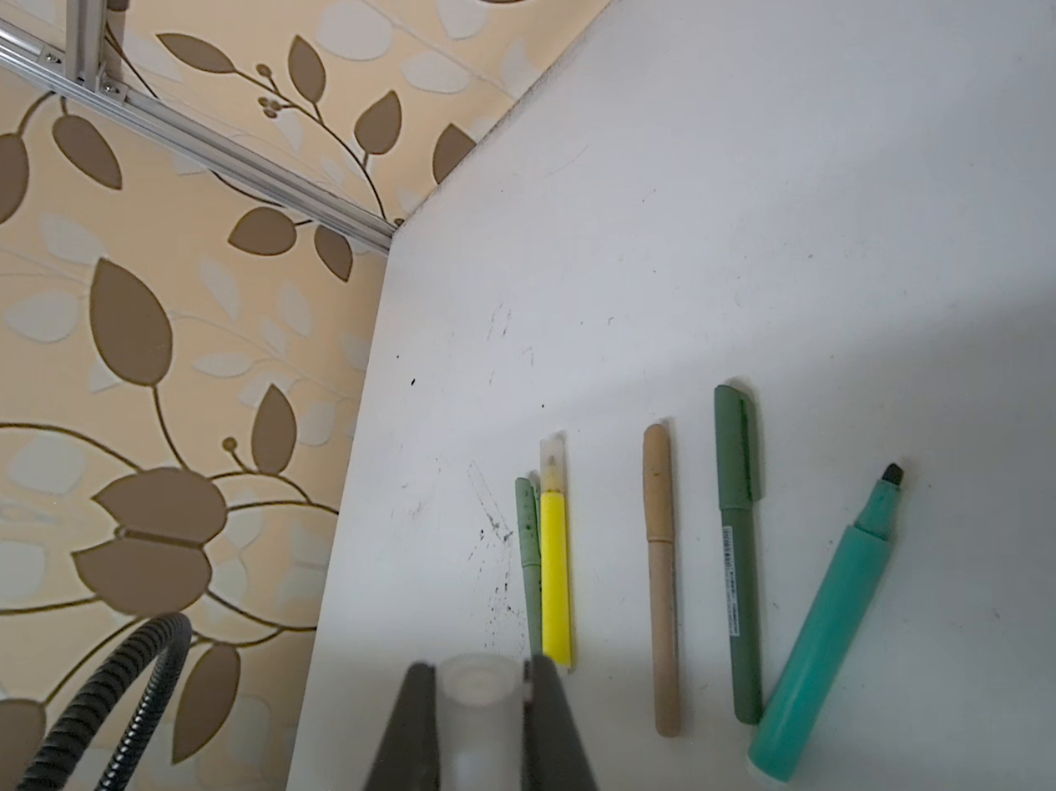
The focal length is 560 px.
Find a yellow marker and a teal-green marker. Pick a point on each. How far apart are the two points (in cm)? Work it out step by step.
Yellow marker: at (554, 514), depth ≈ 35.1 cm
Teal-green marker: at (861, 559), depth ≈ 21.2 cm
Offset across the image ≈ 9.5 cm
Depth offset = 35.1 − 21.2 = 13.9 cm
Total distance = √(offset across the image² + depth offset²) = √(9.5² + 13.9²) = 16.8 cm
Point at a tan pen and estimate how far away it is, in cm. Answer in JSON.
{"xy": [654, 444], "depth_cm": 30.2}
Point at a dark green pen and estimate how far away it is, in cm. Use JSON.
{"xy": [733, 405], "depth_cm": 27.3}
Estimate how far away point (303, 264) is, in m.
0.805
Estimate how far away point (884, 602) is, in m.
0.205
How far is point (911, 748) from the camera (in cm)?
18.7
